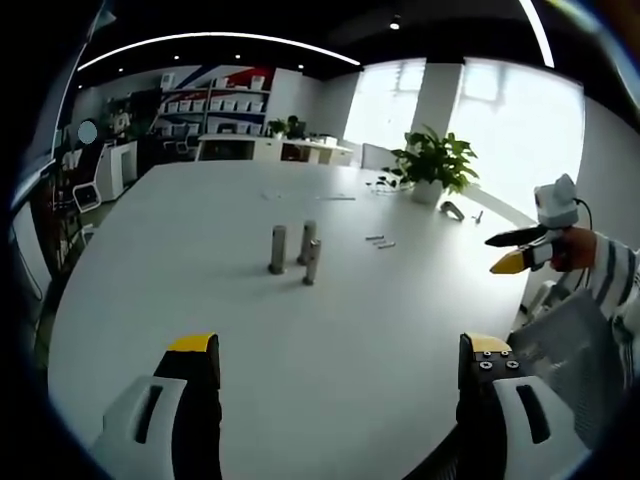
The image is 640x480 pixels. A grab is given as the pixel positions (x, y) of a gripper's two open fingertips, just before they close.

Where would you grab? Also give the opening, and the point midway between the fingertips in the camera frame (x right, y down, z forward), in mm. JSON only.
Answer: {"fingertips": [[297, 254], [329, 271]], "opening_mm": 51, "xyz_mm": [-29, 23, 270]}

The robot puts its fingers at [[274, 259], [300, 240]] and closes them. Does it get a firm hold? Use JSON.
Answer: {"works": false, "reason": "blocked"}

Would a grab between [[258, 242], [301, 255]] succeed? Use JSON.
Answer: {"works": true}

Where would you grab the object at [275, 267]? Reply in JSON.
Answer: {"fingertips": [[263, 247], [293, 250]]}

